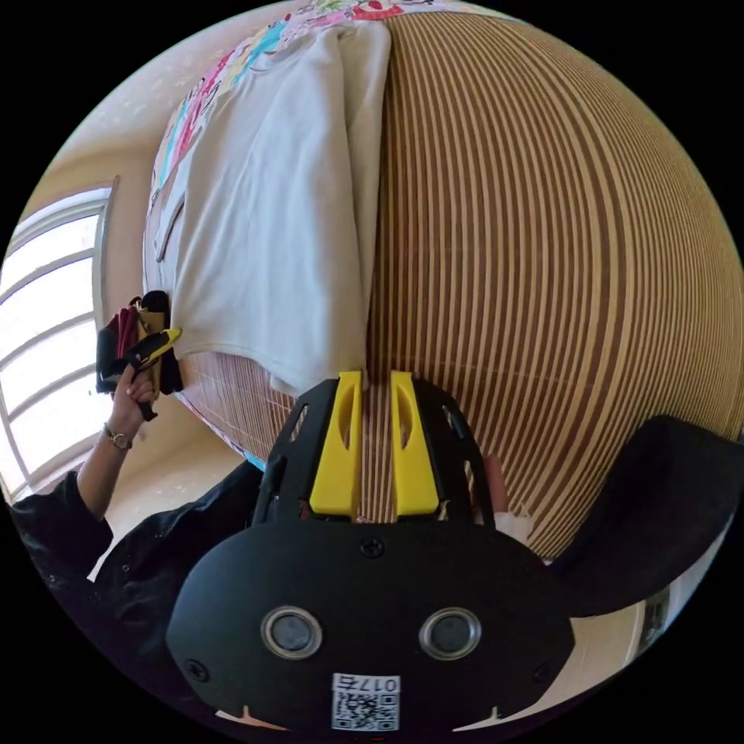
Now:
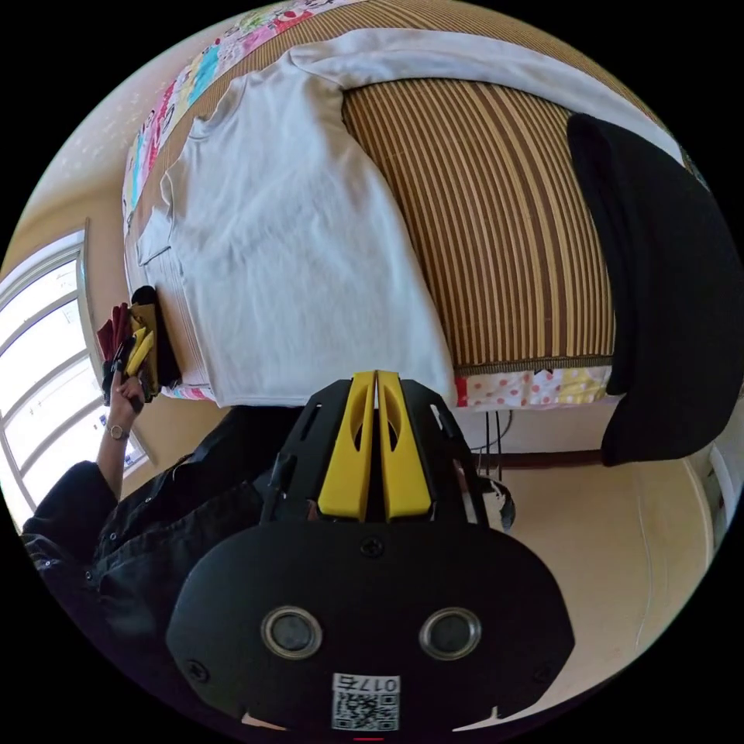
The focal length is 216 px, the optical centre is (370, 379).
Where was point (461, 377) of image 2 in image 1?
hidden
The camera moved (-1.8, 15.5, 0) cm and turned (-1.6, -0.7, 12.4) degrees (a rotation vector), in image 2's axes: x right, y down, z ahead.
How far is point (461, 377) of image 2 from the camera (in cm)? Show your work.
In image 1: hidden, so can't triangulate
Estimated depth ≈ 26.3 cm
